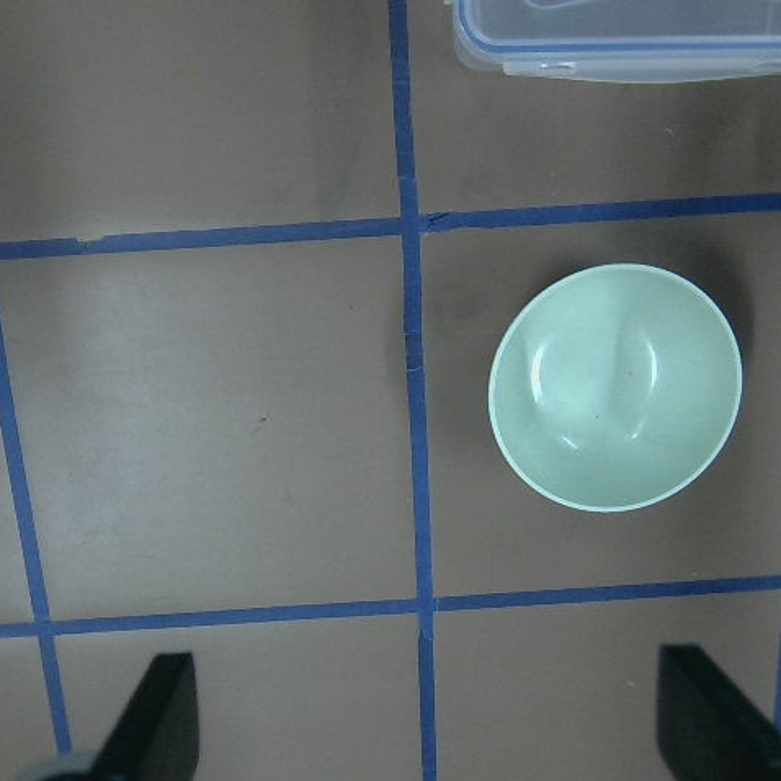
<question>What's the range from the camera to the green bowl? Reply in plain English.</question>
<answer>Close to 17.8 inches.</answer>
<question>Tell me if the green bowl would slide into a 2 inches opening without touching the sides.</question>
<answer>No</answer>
